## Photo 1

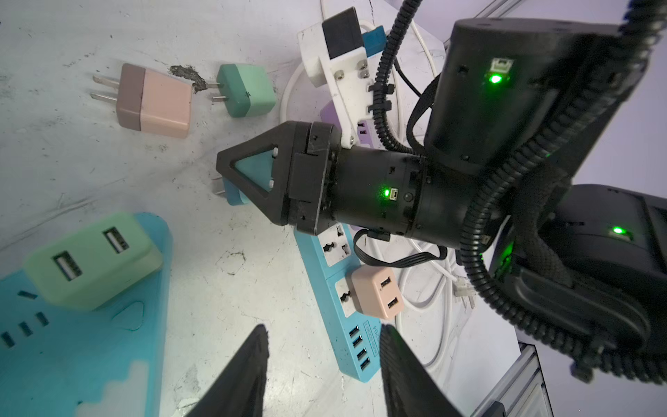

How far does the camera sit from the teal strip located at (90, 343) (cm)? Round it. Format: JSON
{"answer_cm": 13}
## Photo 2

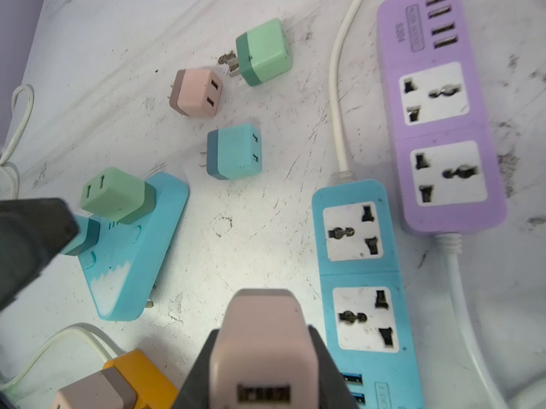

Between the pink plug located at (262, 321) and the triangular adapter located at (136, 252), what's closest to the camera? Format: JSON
{"answer": "pink plug"}
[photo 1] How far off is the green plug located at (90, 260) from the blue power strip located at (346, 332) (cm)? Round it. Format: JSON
{"answer_cm": 20}
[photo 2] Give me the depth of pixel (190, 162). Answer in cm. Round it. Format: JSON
{"answer_cm": 27}
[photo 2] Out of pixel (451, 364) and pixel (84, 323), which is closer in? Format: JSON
{"answer": "pixel (451, 364)"}
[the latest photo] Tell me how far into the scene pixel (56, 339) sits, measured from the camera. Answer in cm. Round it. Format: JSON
{"answer_cm": 31}
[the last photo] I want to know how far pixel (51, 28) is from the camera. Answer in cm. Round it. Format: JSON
{"answer_cm": 47}
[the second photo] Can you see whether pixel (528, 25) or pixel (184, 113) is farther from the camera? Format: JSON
{"answer": "pixel (184, 113)"}
